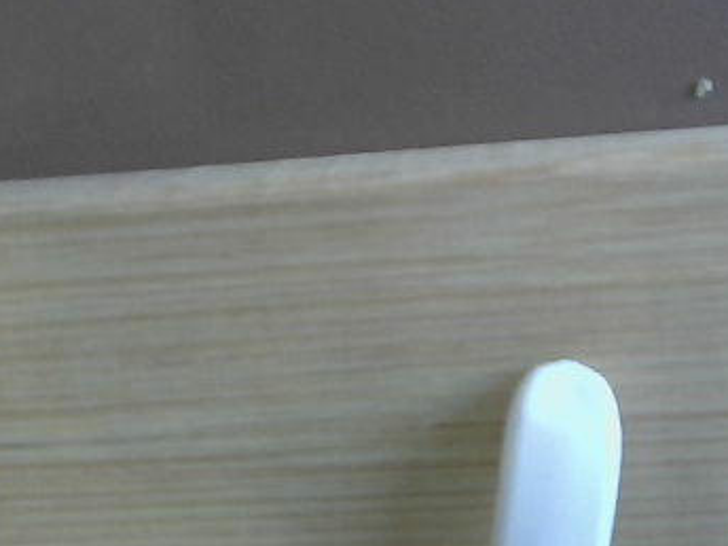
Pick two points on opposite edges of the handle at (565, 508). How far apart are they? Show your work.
True size: about 1.7 cm
Edges: (499, 503), (615, 513)
Size in pixels = sqrt((615 - 499)^2 + (513 - 503)^2) = 116 px
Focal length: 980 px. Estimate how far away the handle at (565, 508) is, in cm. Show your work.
Depth = focal length * true size / size in pixels = 980 * 1.7 / 116 = 14.4 cm
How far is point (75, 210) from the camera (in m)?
0.152
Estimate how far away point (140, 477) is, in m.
0.158
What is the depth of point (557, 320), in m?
0.149
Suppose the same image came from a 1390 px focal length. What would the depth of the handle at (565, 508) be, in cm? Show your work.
Depth = focal length * true size / size in pixels = 1390 * 1.7 / 116 = 20.4 cm
